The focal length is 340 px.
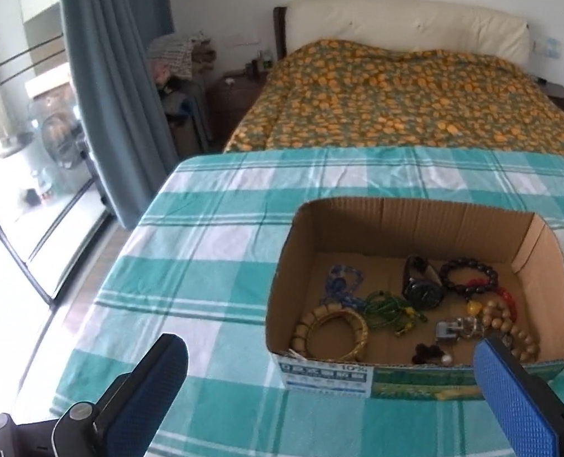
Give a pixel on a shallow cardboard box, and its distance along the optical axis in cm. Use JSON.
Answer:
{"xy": [288, 273], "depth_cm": 35.5}

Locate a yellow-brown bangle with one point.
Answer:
(332, 331)

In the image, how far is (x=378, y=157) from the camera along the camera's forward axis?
24.82 inches

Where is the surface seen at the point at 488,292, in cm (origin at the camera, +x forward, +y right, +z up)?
(35.4, 24.6, -7.6)

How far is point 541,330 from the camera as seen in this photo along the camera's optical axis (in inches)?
11.11

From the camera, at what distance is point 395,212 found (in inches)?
15.02

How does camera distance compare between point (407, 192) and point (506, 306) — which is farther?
point (407, 192)

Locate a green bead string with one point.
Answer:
(388, 309)

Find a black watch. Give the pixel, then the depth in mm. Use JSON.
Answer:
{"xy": [421, 287], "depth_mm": 349}

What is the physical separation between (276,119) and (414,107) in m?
0.672

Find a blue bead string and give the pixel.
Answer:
(340, 282)

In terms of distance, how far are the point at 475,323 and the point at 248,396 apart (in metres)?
0.252

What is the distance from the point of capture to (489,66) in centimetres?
168.7

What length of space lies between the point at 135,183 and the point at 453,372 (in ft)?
5.899

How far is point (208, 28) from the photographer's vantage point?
7.102 ft

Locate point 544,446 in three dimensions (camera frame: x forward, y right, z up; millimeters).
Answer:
(49, 59, -51)

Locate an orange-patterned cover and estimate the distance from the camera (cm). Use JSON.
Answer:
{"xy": [415, 101], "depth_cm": 155.9}

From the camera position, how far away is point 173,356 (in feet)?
0.330

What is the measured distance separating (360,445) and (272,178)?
0.469 metres

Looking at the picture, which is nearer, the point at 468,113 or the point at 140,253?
the point at 140,253

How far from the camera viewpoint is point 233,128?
238.5 cm

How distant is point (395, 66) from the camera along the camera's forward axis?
5.778ft

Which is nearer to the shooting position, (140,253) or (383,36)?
(140,253)
